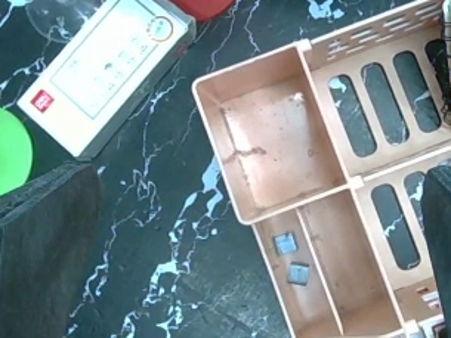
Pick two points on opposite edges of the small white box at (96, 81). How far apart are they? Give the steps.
Real size ~ 11.4 cm
Edge pixels: (51, 134), (166, 2)
Size in the image = sqrt((166 - 51)**2 + (134 - 2)**2) = 175 px
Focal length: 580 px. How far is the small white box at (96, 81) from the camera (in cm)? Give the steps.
Distance from the camera = focal length * real size / size in the image = 580 * 11.4 / 175 = 37.8 cm
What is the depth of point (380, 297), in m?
0.374
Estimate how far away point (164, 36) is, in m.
0.378
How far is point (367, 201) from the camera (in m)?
0.390
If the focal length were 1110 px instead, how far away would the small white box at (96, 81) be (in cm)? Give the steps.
Distance from the camera = focal length * real size / size in the image = 1110 * 11.4 / 175 = 72.3 cm
